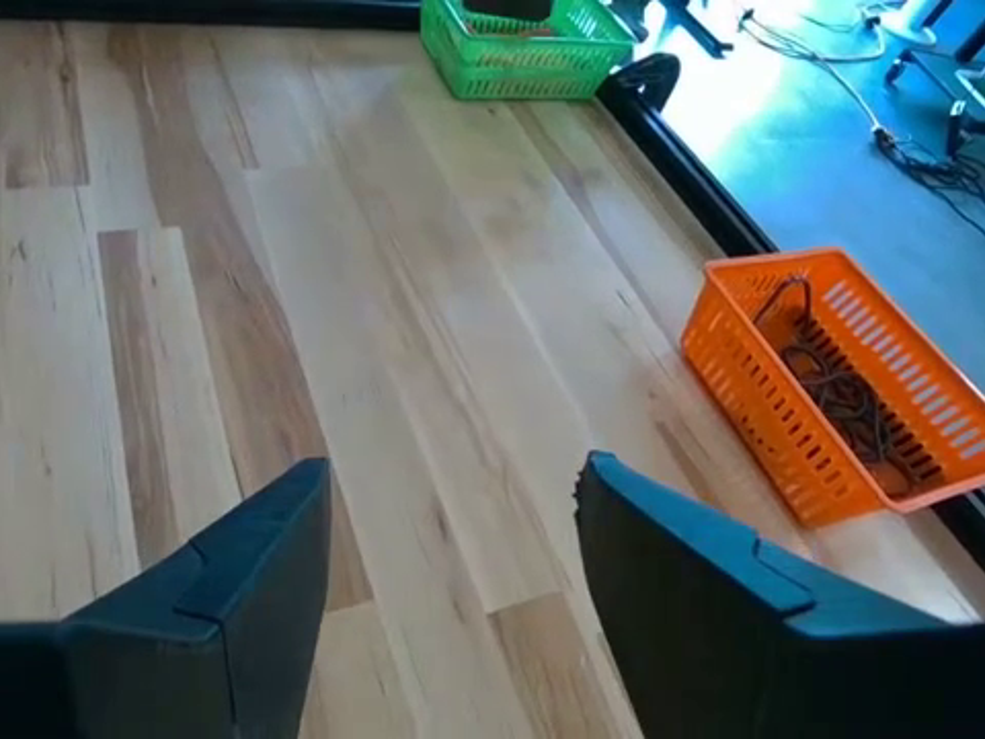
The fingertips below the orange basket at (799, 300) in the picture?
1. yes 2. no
1
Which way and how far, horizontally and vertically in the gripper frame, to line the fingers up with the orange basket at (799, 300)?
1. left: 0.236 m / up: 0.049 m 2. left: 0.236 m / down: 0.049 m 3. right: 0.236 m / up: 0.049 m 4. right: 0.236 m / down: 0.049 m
4
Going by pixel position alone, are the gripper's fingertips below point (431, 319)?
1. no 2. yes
2
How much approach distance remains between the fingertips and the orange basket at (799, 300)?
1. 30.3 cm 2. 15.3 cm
1
